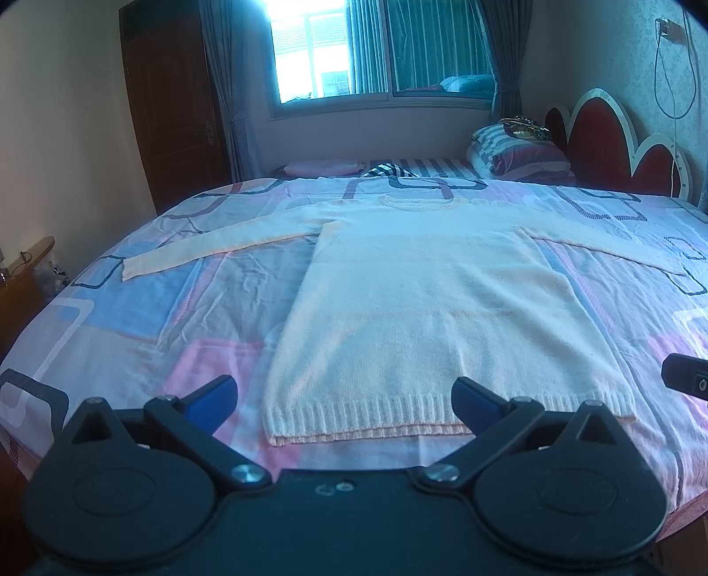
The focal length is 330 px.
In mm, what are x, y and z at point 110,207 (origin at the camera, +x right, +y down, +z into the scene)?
(-1853, -743, 2032)

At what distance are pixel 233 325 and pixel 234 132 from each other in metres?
2.134

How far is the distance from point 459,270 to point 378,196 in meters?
0.341

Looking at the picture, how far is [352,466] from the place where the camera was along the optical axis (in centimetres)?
22.4

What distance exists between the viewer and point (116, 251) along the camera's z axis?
0.572 metres

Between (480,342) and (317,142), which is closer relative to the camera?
(480,342)

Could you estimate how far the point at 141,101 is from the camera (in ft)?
6.322

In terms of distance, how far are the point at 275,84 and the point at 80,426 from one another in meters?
2.519

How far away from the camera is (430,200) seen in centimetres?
67.0

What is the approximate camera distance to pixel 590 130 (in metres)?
1.276

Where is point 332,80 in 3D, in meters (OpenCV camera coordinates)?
(-0.103, -1.645, 2.064)

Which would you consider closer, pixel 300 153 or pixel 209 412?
pixel 209 412

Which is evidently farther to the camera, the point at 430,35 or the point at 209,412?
the point at 430,35

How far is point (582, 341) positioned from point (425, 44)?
270.4 centimetres

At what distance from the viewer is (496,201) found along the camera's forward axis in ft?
2.101

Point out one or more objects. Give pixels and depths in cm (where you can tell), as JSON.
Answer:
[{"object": "wooden nightstand", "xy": [22, 284]}, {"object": "red headboard", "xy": [615, 151]}, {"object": "cream knitted sweater", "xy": [434, 310], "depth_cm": 36.0}, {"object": "dark wooden door", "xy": [173, 107], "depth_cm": 196.2}, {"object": "bed", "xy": [146, 337], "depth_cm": 35.7}, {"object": "window", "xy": [381, 49]}]

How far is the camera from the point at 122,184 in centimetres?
211.6

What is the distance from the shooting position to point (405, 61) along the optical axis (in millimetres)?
2063
